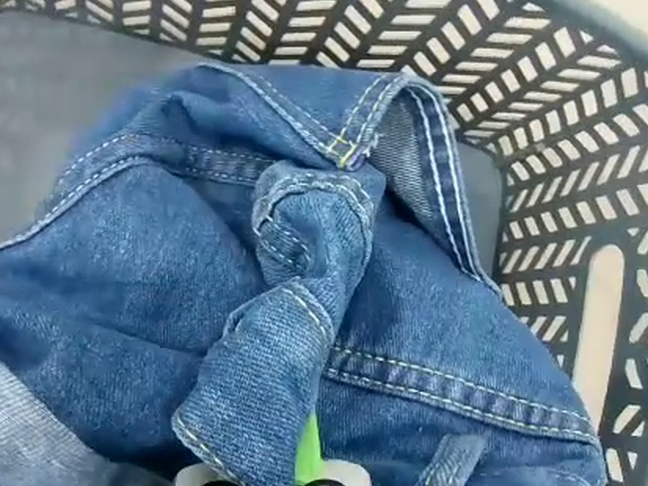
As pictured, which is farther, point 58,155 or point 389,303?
point 58,155

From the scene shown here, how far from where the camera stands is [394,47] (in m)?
0.224

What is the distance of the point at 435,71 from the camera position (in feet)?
0.766

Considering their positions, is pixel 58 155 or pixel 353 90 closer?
pixel 353 90

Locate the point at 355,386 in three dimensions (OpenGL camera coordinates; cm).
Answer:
(0.9, -4.0, -15.7)

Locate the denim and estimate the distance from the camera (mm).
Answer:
(231,279), 153 mm

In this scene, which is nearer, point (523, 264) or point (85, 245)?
point (85, 245)

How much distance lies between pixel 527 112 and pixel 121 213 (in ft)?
0.610

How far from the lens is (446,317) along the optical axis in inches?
6.70

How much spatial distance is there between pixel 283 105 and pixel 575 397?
134mm

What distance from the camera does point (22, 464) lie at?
13.4 centimetres

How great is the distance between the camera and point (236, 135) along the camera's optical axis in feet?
0.602

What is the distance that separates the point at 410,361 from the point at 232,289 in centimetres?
5.5

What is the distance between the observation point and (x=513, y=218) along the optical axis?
0.920 feet

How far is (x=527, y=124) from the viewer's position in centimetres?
25.8

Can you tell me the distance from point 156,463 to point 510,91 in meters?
0.202

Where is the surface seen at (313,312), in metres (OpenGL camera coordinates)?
(-0.002, -0.015, -0.121)

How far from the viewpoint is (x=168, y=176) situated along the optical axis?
0.170 metres
